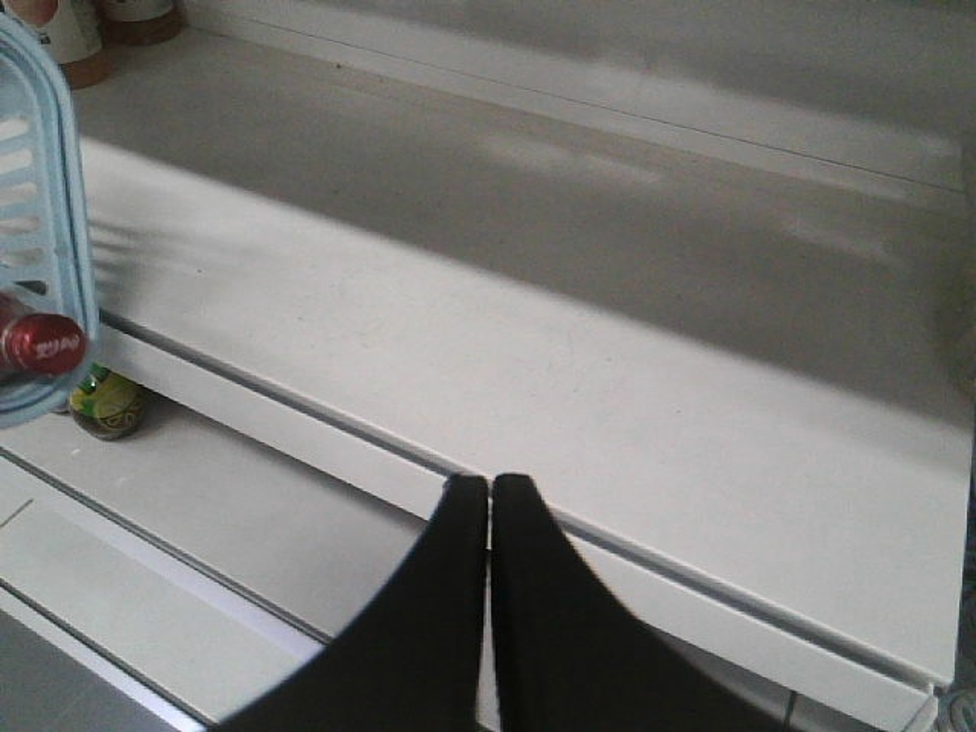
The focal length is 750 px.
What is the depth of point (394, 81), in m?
0.665
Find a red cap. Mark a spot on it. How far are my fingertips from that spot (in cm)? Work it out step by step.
Where the fingertips would meet: pixel (489, 533), depth ≈ 12.0 cm
Red cap: pixel (41, 343), depth ≈ 35.0 cm
Forward = object depth - fingertip depth = 35.0 - 12.0 = 23.0 cm
Right of the fingertips ≈ -20.6 cm
Down from the fingertips ≈ -3.1 cm
Straight-line distance = √(forward² + right² + down²) = √(23.0² + (-20.6)² + (-3.1)²) = 31.0 cm
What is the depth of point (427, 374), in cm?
39.4
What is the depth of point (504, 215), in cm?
51.1
